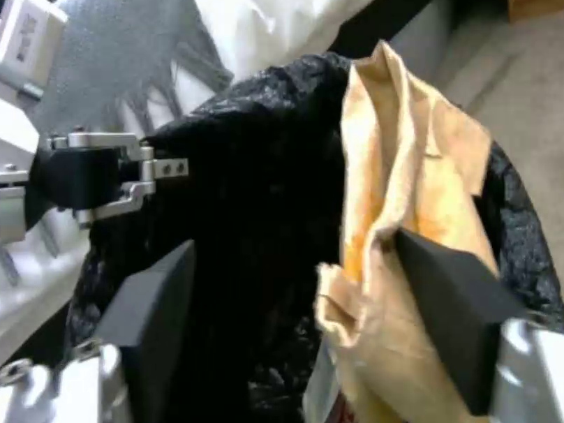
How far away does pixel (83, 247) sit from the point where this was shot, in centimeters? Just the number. 52.5
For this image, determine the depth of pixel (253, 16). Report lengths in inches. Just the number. 24.7
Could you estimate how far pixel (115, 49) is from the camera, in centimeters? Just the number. 52.4
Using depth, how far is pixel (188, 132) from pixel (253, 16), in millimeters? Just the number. 442
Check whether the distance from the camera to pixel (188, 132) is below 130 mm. no
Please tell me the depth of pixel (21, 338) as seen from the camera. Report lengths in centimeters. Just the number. 50.0
